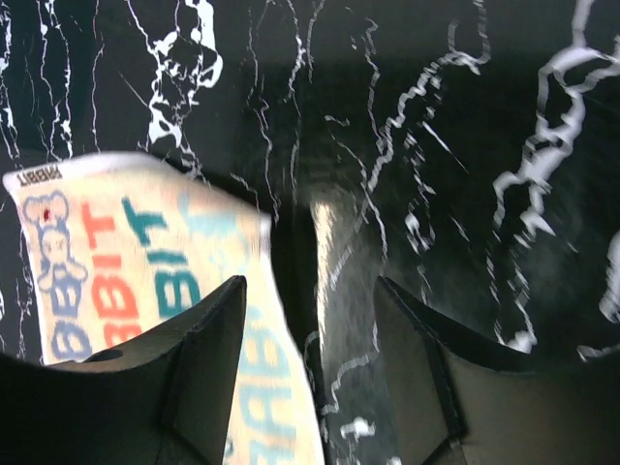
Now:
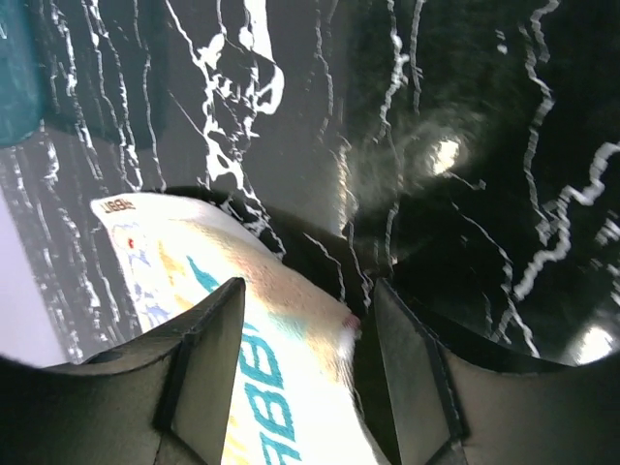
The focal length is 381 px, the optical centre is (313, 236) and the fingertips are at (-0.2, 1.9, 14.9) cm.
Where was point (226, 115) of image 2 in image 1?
[172, 90]
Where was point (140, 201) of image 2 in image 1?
[69, 168]
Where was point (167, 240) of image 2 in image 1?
[95, 200]
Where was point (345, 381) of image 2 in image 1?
[265, 250]
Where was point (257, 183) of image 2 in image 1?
[193, 141]
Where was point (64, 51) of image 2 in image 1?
[2, 38]
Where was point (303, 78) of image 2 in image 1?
[237, 62]
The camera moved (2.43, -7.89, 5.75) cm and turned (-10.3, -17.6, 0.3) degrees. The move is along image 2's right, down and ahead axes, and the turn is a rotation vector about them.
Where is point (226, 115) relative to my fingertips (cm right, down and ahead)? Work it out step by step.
Same point in image 1: (172, 90)
Lens distortion: small
Without the rotation = (172, 90) rotated by (10.3, 17.6, -0.3) degrees = (288, 18)
Shift in y = 18 − 115 = -97 px
Pixels from centre = 18 − 236 = -218 px
Depth = (focal length × move down − pixels from centre × move ahead) / shift = (381 × (-7.89) − (-218) × 5.75) / (-97) = (-3006.09 − (-1253.5)) / (-97) = -1752.59 / (-97) = 18.1 cm
Right of the camera = (x − centre x) × depth / focal length = (226 − 313) × 18.1 / 381 = -4.1 cm
Down from the camera = (y − centre y) × depth / focal length = (115 − 236) × 18.1 / 381 = -5.7 cm
Offset = (right, down, depth) − fingertips = (-4.1, -5.7, 18.1) − (-0.2, 1.9, 14.9) = (-3.9, -7.6, 3.2) cm
Between the fingers? no
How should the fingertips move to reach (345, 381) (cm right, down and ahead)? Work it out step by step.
Same point in image 1: (265, 250)
Lens distortion: small
Without the rotation = (265, 250) rotated by (10.3, 17.6, -0.3) degrees = (383, 180)
Shift in y = 180 − 381 = -201 px
Pixels from centre = 180 − 236 = -56 px
Depth = (focal length × move down − pixels from centre × move ahead) / shift = (381 × (-7.89) − (-56) × 5.75) / (-201) = (-3006.09 − (-322)) / (-201) = -2684.09 / (-201) = 13.4 cm
Right of the camera = (x − centre x) × depth / focal length = (345 − 313) × 13.4 / 381 = 1.1 cm
Down from the camera = (y − centre y) × depth / focal length = (381 − 236) × 13.4 / 381 = 5.1 cm
Offset = (right, down, depth) − fingertips = (1.1, 5.1, 13.4) − (-0.2, 1.9, 14.9) = (1.3, 3.2, -1.5) cm
Between the fingers? maybe
